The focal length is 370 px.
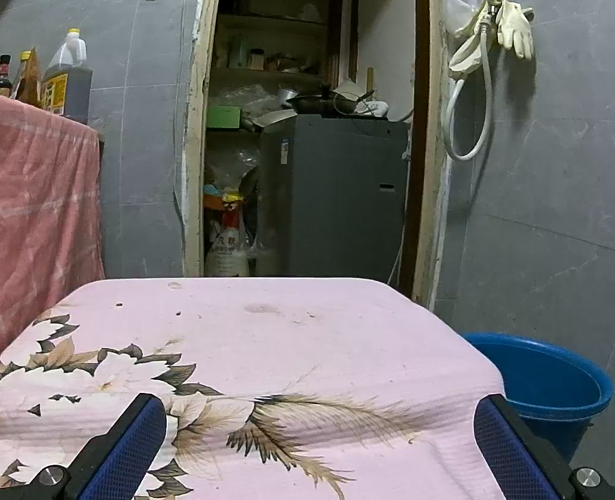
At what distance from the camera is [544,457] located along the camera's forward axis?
0.07 metres

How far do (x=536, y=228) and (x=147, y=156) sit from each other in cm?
100.1

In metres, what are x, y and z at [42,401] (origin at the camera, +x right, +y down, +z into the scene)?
(-0.180, 0.095, 0.184)

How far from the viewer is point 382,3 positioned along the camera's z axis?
63.77 inches

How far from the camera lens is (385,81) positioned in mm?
1666

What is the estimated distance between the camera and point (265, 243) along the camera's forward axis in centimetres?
168.0

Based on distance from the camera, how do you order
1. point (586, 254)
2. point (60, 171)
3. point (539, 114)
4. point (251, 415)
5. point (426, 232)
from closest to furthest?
point (251, 415)
point (60, 171)
point (586, 254)
point (539, 114)
point (426, 232)

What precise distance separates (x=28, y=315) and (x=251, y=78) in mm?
1999

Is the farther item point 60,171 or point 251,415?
point 60,171

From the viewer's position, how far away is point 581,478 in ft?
0.18

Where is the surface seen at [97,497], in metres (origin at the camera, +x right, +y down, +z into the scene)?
(-0.046, 0.051, 0.055)

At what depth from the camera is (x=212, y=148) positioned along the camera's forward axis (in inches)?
77.95

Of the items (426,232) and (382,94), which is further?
(382,94)

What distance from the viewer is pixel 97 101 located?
740 millimetres

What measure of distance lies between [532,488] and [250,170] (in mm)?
1877

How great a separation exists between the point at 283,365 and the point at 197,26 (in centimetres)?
87.8

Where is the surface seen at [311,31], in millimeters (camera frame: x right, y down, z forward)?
(14, -1419, 2078)

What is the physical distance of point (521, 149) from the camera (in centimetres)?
87.0

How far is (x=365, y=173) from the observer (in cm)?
140.4

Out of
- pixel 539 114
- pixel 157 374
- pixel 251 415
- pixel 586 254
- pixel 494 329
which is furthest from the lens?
pixel 494 329

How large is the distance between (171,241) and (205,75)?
43.1 cm

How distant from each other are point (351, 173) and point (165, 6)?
0.90m

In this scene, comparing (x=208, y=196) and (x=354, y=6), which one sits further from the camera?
(x=354, y=6)
